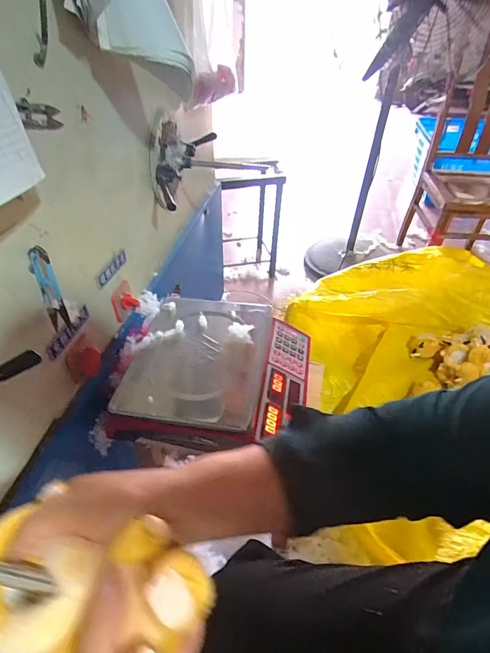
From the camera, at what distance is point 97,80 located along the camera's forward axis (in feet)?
1.748

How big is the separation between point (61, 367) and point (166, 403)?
0.159m

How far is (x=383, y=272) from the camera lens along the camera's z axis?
4.701 ft

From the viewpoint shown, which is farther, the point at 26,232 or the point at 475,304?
the point at 475,304

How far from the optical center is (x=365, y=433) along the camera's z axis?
31.0 centimetres

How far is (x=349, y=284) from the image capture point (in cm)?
140.5

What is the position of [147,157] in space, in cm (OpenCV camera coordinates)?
(-18.3, -31.8, 71.6)

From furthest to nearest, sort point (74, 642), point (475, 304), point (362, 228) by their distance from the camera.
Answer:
point (362, 228) > point (475, 304) > point (74, 642)

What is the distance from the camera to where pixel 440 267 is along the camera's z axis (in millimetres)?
1468

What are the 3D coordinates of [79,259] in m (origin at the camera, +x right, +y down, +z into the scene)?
(-0.246, -0.099, 0.563)

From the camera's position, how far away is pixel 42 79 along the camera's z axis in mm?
439

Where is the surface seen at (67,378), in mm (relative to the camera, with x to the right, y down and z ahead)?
(-258, 76, 551)

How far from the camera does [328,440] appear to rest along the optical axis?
1.010 feet

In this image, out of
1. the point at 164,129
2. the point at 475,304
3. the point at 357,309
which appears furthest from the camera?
the point at 475,304

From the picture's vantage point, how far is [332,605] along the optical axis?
384mm

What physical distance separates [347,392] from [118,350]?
0.769 metres

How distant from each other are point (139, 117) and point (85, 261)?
11.29 inches

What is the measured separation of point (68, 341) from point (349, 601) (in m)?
0.475

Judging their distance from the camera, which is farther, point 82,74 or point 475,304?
point 475,304

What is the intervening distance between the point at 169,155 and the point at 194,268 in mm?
871

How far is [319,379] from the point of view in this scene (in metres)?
0.766

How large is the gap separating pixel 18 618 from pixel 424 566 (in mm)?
415
